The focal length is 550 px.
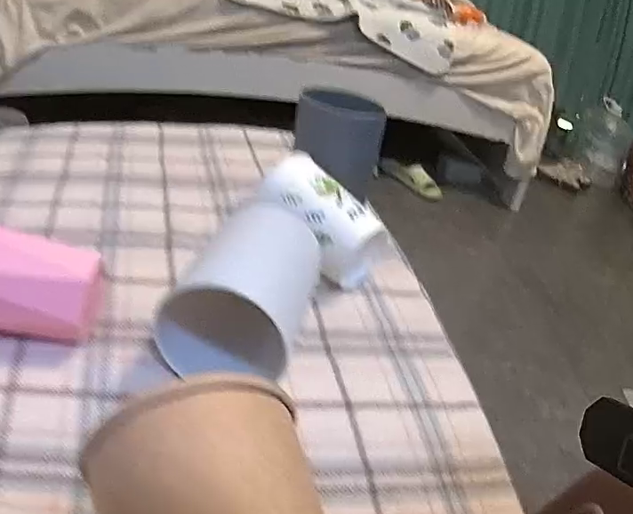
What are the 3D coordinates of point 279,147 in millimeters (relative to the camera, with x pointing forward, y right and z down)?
(593, -35, -120)

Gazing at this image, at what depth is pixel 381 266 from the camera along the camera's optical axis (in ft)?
1.400

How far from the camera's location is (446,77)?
5.392 ft

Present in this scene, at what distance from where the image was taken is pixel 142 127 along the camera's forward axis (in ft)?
1.912

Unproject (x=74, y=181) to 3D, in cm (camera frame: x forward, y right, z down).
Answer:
(45.3, -20.9, -7.4)

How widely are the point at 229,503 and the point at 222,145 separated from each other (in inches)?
18.47

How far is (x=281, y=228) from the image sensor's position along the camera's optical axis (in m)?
0.311

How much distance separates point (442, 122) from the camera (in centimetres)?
173.1

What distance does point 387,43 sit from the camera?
1552mm

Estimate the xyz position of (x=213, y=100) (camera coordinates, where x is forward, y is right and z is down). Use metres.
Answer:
(1.885, -0.329, -0.563)

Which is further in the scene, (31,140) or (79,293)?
(31,140)

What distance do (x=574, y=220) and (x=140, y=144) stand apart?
2058 mm

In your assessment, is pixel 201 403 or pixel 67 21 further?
pixel 67 21

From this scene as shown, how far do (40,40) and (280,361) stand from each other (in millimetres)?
1473

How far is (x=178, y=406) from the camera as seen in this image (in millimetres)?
165

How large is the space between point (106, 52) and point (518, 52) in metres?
1.284

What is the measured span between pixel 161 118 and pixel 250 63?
50.5 centimetres

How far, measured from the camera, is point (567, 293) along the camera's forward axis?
160.1 centimetres

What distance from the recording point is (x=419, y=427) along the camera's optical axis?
11.66 inches

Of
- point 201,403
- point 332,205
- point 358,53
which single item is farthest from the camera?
point 358,53

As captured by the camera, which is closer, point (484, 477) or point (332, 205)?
point (484, 477)

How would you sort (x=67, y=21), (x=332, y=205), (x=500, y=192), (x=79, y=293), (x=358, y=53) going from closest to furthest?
(x=79, y=293), (x=332, y=205), (x=67, y=21), (x=358, y=53), (x=500, y=192)

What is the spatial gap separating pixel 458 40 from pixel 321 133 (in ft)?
4.657
